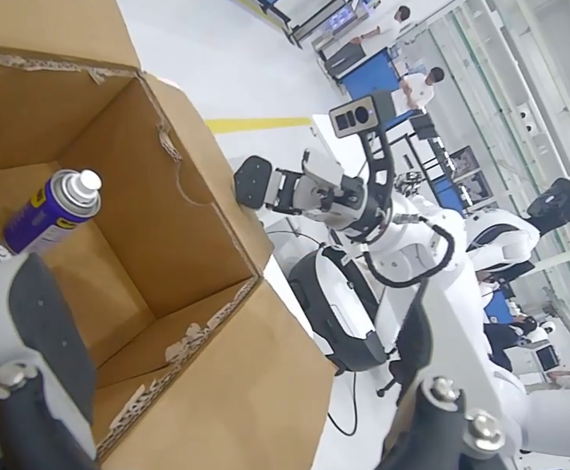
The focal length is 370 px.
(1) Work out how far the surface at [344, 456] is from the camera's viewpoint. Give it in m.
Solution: 2.095 m
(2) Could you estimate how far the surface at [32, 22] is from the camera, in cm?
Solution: 23.5 cm
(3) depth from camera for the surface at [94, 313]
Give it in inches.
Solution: 14.0 in
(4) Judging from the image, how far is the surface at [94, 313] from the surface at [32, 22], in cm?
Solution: 25.8 cm
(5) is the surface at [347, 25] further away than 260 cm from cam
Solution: Yes
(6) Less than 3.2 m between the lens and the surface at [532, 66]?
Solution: No
